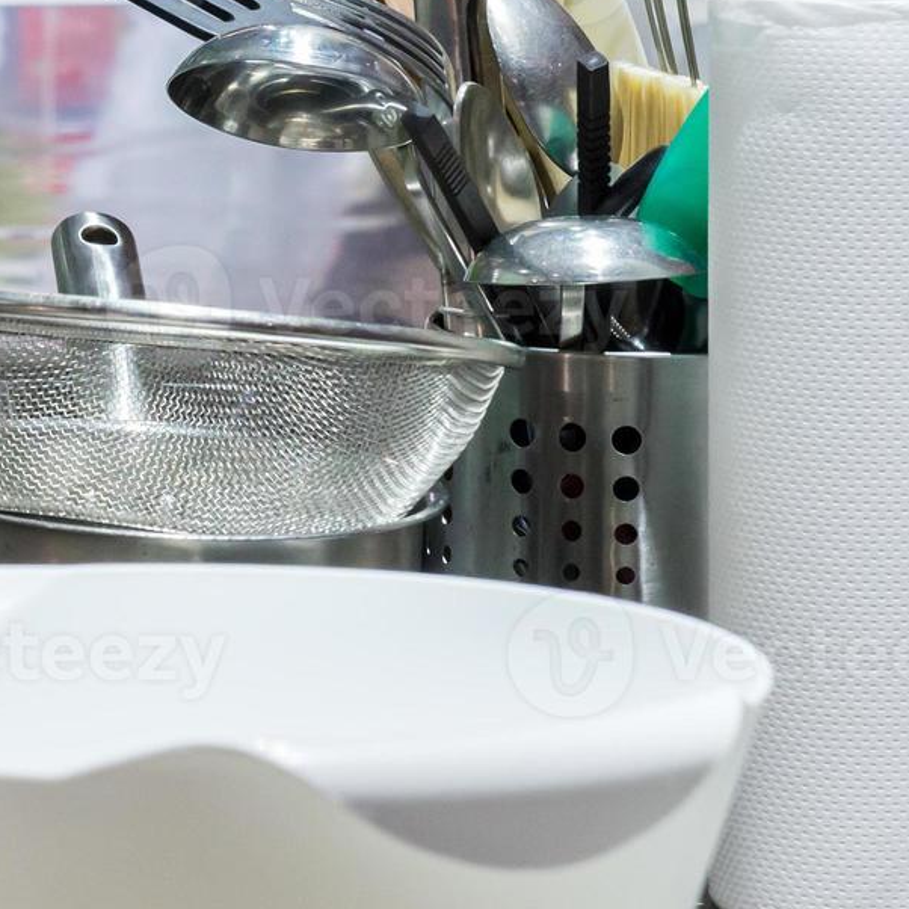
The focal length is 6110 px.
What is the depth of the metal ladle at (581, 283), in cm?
149.9
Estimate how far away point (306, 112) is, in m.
1.535
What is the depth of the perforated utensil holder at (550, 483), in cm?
150.9
